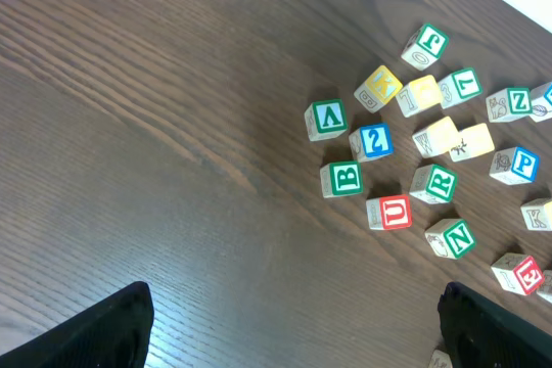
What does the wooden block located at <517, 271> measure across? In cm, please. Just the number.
4.0

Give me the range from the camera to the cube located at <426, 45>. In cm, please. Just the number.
33.8

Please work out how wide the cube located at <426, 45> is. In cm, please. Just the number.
3.6

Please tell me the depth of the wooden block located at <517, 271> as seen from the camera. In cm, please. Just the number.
33.1

